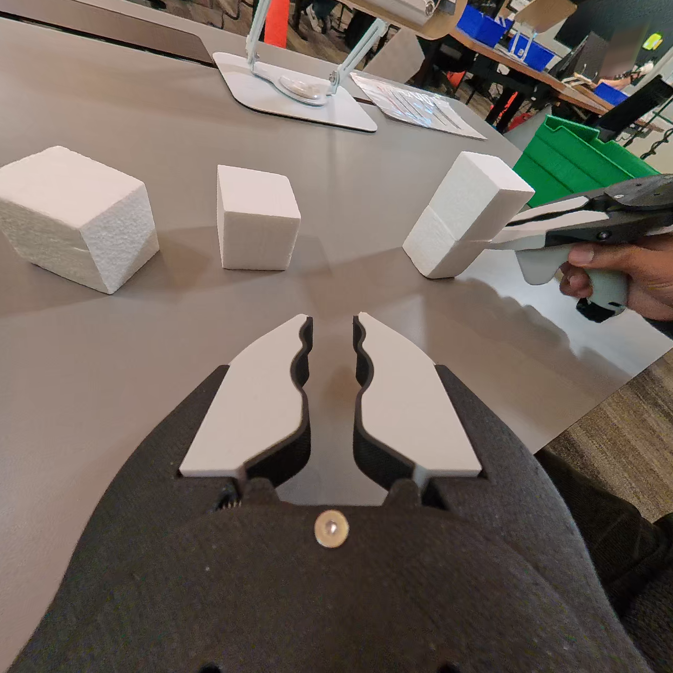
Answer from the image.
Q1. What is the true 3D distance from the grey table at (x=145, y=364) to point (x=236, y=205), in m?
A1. 0.108 metres

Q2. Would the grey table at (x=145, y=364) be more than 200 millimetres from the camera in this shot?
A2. no

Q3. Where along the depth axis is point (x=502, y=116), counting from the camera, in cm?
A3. 273.9 centimetres

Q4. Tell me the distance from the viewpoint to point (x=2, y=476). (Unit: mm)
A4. 114 millimetres

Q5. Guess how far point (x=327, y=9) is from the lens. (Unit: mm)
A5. 3496 millimetres

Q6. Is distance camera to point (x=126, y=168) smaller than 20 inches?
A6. yes

